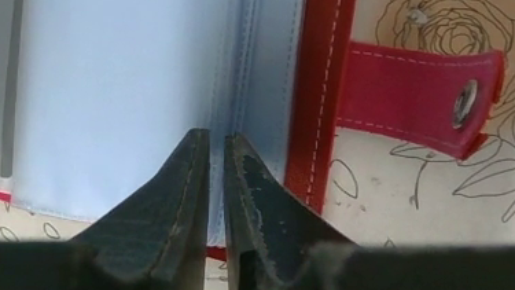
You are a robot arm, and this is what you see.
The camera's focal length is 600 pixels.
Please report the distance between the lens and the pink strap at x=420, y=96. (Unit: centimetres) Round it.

about 14 centimetres

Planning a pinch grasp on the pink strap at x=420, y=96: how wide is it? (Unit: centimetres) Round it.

about 2 centimetres

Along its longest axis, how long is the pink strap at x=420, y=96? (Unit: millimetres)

about 34 millimetres

